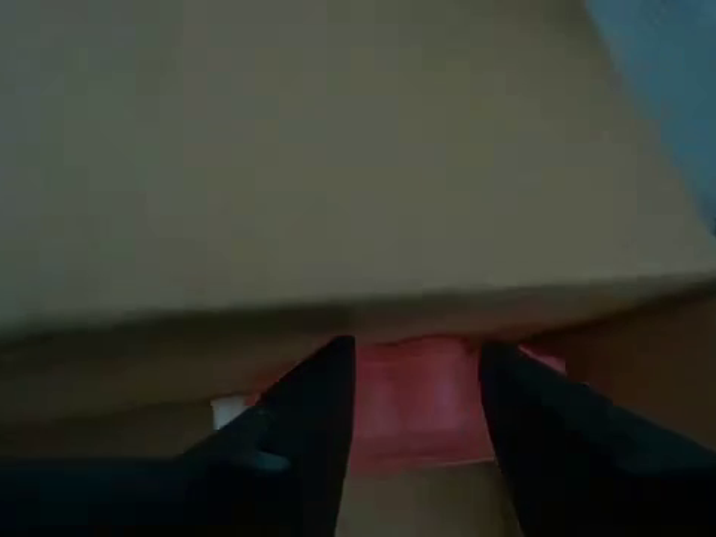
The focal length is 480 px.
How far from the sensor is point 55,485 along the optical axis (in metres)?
0.036

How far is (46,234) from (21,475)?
0.063 m

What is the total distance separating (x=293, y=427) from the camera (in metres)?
0.065

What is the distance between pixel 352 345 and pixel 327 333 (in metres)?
0.019

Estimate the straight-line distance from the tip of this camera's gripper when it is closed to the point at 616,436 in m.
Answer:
0.052

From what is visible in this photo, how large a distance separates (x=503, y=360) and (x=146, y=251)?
70mm

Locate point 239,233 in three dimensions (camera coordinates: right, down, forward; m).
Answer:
(-0.024, -0.007, 0.098)

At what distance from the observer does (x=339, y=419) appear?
0.081 meters

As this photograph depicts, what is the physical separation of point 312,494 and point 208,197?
0.060 m

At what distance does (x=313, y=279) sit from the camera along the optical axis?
0.100m

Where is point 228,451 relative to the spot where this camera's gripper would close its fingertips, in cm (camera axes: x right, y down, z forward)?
(-3.0, 0.2, -5.0)

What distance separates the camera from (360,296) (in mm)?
102

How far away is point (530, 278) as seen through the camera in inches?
4.60

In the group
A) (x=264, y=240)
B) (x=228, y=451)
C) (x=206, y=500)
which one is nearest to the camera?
(x=206, y=500)

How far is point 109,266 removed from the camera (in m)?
0.088

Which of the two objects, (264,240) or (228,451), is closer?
(228,451)

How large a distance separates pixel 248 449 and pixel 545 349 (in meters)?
0.164

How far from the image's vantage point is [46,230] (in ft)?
0.285

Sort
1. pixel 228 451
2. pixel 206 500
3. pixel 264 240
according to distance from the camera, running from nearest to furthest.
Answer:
pixel 206 500 < pixel 228 451 < pixel 264 240

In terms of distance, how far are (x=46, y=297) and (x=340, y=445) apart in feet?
0.184

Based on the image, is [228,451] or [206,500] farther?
[228,451]

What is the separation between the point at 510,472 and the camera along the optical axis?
0.282 feet

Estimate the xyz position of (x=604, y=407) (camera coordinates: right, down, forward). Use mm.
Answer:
(36, 21, 69)

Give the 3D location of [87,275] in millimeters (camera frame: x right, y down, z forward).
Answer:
(-48, 1, 87)
